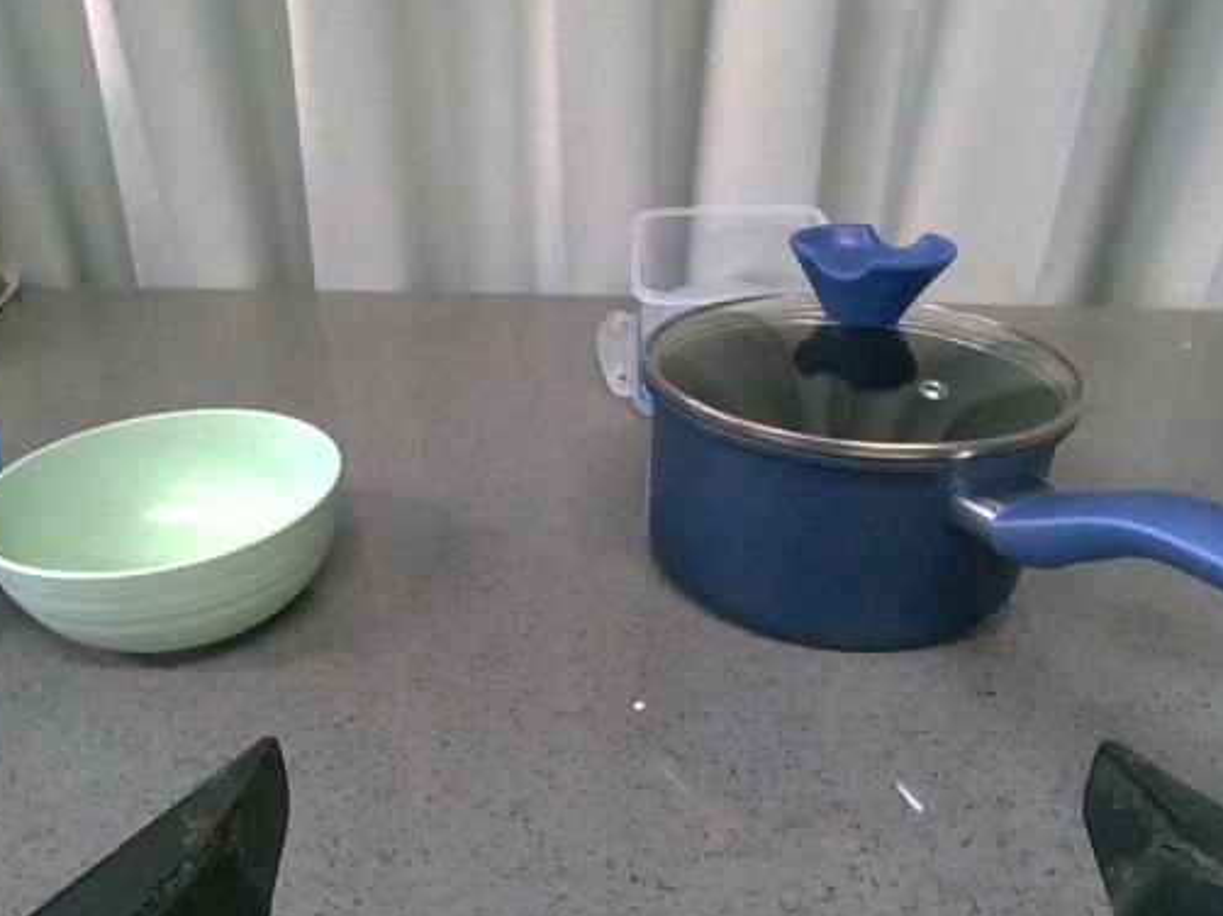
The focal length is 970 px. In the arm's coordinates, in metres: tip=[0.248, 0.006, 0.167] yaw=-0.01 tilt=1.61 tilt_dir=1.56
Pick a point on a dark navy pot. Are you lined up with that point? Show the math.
Dark navy pot: at (856, 473)
Where the gripper would land, going straight down: below the picture
Offset right in the picture: about 0.079 m
Offset up in the picture: about 0.222 m
Picture right, in the arm's axes = (cos(yaw), sin(yaw)) = (cos(-0.01), sin(-0.01)) = (1.000, -0.010)
Picture up, in the arm's axes = (-sin(yaw), cos(yaw)) = (0.010, 1.000)
Move = offset right * picture right + offset up * picture up = 0.079 * (1.000, -0.010) + 0.222 * (0.010, 1.000) = (0.081, 0.221) m
New position = tip + move = (0.248, 0.006) + (0.081, 0.221) = (0.329, 0.227) m
Length of the move = sqrt(0.081^2 + 0.221^2) = 0.235 m
Lined up (within 0.02 m)? 0.235 >= 0.02, so no
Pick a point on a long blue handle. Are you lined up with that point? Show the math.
Long blue handle: at (1185, 549)
Where the gripper would land, going straight down: below the picture
Offset right in the picture: about 0.152 m
Offset up in the picture: about 0.155 m
Picture right, in the arm's axes = (cos(yaw), sin(yaw)) = (cos(-0.01), sin(-0.01)) = (1.000, -0.010)
Picture up, in the arm's axes = (-sin(yaw), cos(yaw)) = (0.010, 1.000)
Move = offset right * picture right + offset up * picture up = 0.152 * (1.000, -0.010) + 0.155 * (0.010, 1.000) = (0.154, 0.153) m
New position = tip + move = (0.248, 0.006) + (0.154, 0.153) = (0.402, 0.159) m
Length of the move = sqrt(0.154^2 + 0.153^2) = 0.217 m
Lined up (within 0.02 m)? 0.217 >= 0.02, so no
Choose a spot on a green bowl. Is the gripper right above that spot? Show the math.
Green bowl: at (157, 529)
Where the gripper would land, going straight down: below the picture
Offset right in the picture: about -0.202 m
Offset up in the picture: about 0.299 m
Picture right, in the arm's axes = (cos(yaw), sin(yaw)) = (cos(-0.01), sin(-0.01)) = (1.000, -0.010)
Picture up, in the arm's axes = (-sin(yaw), cos(yaw)) = (0.010, 1.000)
Move = offset right * picture right + offset up * picture up = -0.202 * (1.000, -0.010) + 0.299 * (0.010, 1.000) = (-0.199, 0.301) m
New position = tip + move = (0.248, 0.006) + (-0.199, 0.301) = (0.049, 0.307) m
Length of the move = sqrt((-0.199)^2 + 0.301^2) = 0.361 m
Lined up (within 0.02 m)? 0.361 >= 0.02, so no
